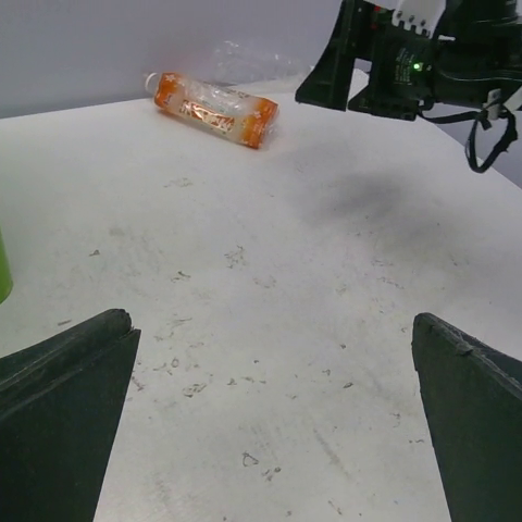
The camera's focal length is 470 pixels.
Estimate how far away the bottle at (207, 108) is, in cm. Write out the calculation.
True size ≈ 6.5 cm
Endpoints: (202, 126), (215, 86)
Size in the image = sqrt((215 - 202)^2 + (126 - 86)^2) = 42 px
Distance = focal length * true size / size in the image = 470 * 6.5 / 42 = 72.7 cm
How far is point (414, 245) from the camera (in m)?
0.623
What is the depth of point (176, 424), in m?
0.399
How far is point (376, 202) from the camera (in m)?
0.668
